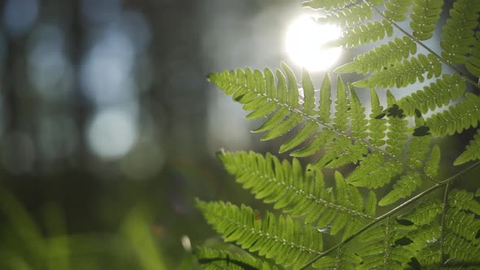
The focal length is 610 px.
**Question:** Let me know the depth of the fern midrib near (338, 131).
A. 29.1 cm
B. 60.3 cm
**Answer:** A

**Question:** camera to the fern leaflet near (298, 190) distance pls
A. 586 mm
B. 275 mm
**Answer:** B

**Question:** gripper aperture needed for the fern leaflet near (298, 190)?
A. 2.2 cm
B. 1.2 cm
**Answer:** A

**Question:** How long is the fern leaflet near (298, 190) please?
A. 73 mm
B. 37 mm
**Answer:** A

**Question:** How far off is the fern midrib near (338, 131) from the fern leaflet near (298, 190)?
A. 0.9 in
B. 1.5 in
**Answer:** B

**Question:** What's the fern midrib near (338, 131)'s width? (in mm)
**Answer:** 1 mm

